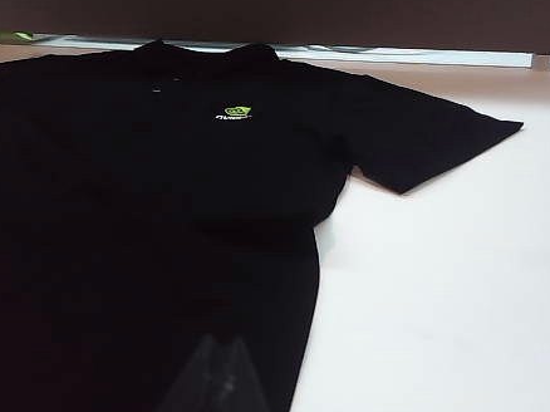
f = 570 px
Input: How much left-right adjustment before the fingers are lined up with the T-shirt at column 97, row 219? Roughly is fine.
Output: left 130 millimetres
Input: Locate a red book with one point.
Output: red book not found
